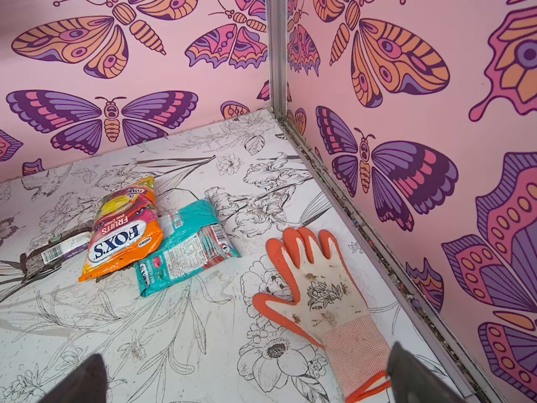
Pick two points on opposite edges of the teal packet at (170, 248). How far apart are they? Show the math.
True span ≈ 13.7 cm
Edges: (136, 263), (222, 227)
Span in the image = √((222 − 136)² + (263 − 227)²) = 93 px
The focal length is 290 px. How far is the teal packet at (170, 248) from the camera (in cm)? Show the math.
Depth = focal length × true span ÷ span in the image = 290 × 13.7 ÷ 93 = 42.7 cm
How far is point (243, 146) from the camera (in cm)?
62.8
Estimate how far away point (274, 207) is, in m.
0.505
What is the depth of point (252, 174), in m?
0.565
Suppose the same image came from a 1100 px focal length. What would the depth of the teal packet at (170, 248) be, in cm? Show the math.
Depth = focal length × true span ÷ span in the image = 1100 × 13.7 ÷ 93 = 162.0 cm
